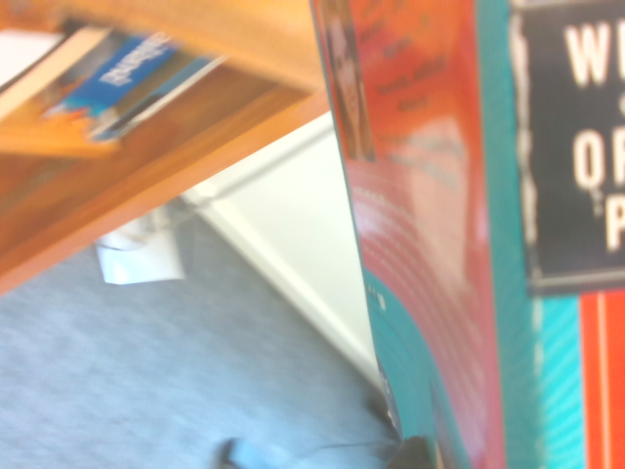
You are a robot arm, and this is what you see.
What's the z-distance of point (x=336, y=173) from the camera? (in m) 1.695 m
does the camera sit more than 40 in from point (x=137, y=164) no
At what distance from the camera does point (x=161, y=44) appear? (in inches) 17.7 in
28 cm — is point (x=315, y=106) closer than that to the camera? no
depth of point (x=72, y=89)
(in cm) 46.4 cm
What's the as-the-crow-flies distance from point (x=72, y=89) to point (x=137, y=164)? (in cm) 9.2 cm
